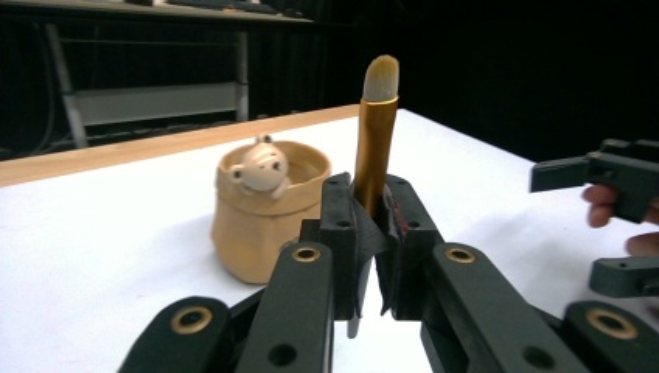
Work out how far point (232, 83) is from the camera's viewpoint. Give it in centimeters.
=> 171.0 centimeters
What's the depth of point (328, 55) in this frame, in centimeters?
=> 146.1 centimeters
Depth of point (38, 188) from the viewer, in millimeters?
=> 298 millimeters
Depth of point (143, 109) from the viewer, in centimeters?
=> 150.9 centimeters
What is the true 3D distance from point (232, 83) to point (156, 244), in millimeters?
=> 1601 millimeters
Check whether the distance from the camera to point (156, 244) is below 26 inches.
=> Yes
